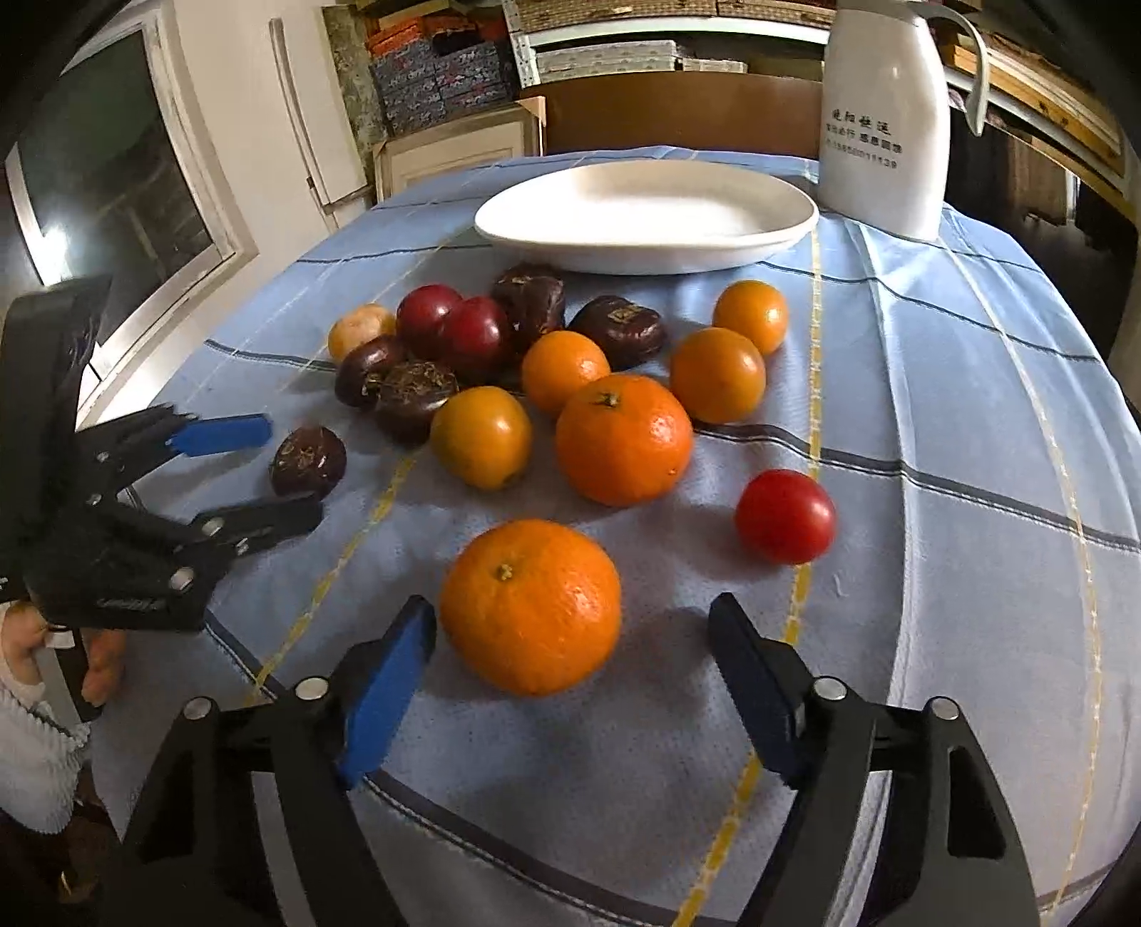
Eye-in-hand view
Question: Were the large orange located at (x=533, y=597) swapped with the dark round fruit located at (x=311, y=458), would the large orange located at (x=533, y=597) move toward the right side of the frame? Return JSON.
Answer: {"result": "no"}

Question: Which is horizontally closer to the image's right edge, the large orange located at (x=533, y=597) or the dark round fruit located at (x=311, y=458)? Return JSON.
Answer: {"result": "the large orange"}

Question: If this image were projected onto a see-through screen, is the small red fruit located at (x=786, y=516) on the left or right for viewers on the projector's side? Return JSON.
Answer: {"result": "right"}

